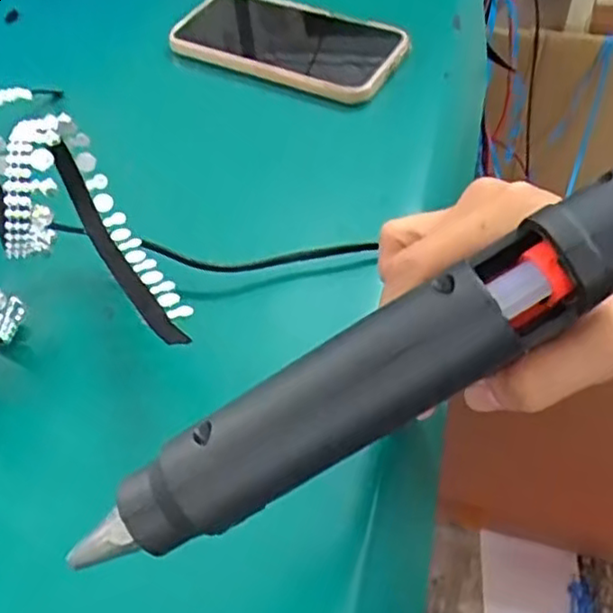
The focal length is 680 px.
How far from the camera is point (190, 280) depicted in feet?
1.13

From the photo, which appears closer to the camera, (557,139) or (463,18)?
(463,18)

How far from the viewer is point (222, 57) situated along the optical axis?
0.45 m

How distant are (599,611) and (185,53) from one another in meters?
0.80

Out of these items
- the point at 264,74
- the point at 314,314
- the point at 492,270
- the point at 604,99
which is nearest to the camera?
the point at 492,270

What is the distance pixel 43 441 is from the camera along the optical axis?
31.7 centimetres

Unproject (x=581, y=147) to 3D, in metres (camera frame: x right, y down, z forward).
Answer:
(0.337, -0.195, 0.832)

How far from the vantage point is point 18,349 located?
1.115ft

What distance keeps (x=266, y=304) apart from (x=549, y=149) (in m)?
0.60

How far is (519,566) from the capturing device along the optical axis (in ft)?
2.92

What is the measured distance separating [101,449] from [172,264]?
0.10m

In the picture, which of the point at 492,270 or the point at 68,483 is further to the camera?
the point at 68,483

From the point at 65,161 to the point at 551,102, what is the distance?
0.66 m

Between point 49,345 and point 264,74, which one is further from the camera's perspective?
point 264,74

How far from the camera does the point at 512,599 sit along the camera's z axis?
0.88 meters

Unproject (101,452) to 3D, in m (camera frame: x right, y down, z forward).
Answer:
(-0.096, 0.068, 0.319)

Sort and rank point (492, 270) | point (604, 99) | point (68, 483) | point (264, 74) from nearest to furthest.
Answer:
point (492, 270) → point (68, 483) → point (264, 74) → point (604, 99)

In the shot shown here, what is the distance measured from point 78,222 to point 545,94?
2.106ft

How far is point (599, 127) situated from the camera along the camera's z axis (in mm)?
821

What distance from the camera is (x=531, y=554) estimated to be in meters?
0.89

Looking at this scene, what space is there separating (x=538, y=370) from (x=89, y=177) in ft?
0.80

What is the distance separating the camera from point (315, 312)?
0.35 meters

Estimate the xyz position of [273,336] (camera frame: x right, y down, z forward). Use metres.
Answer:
(-0.017, 0.015, 0.343)
